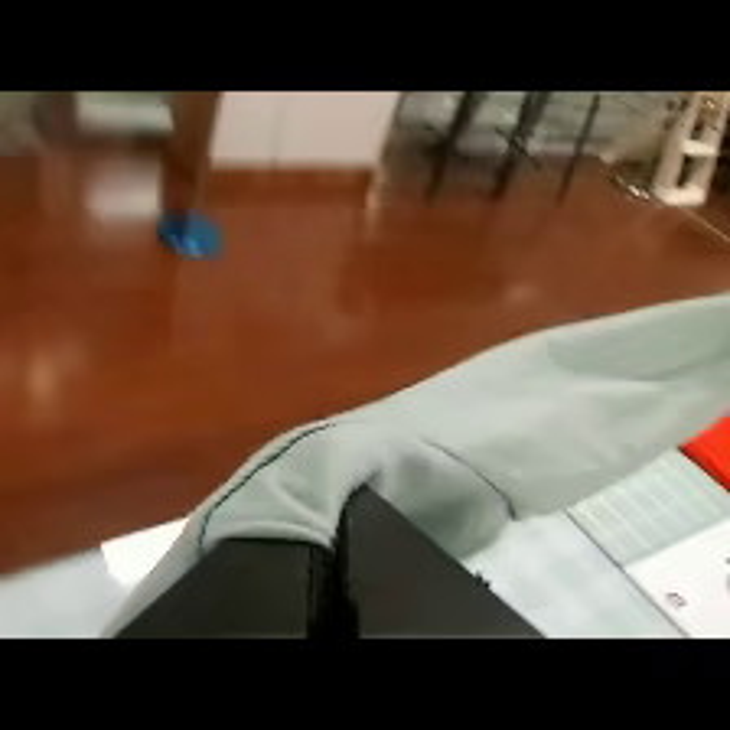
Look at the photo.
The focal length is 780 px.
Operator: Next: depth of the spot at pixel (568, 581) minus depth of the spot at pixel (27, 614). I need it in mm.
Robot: 226 mm
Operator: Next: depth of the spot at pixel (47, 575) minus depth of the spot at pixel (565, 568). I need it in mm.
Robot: -206 mm
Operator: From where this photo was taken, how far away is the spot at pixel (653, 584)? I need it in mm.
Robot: 1002 mm
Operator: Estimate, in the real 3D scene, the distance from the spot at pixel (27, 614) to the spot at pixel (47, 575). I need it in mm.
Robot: 45 mm
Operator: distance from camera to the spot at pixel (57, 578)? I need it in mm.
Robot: 773 mm
